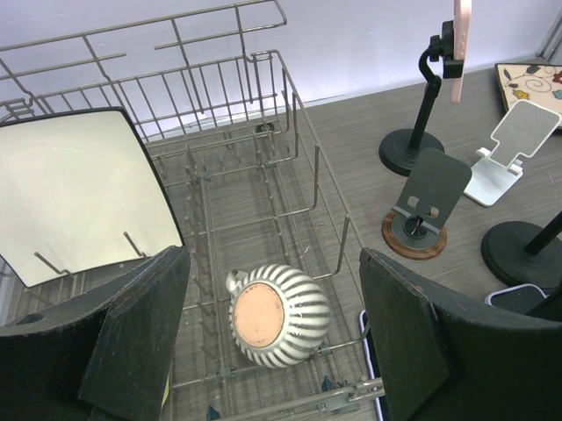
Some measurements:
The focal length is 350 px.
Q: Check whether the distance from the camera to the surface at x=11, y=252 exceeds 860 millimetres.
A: no
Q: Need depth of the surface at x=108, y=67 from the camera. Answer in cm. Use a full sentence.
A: Looking through the camera, the surface at x=108, y=67 is about 58.4 centimetres away.
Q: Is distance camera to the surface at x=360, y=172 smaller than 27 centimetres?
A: no
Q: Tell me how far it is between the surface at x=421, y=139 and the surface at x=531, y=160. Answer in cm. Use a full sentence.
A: In the real scene, the surface at x=421, y=139 and the surface at x=531, y=160 are separated by 19.9 centimetres, point to point.
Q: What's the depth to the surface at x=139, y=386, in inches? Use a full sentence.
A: The estimated depth of the surface at x=139, y=386 from the camera is 3.7 inches.
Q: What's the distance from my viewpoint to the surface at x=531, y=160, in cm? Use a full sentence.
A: In camera coordinates, the surface at x=531, y=160 has a depth of 58.6 centimetres.
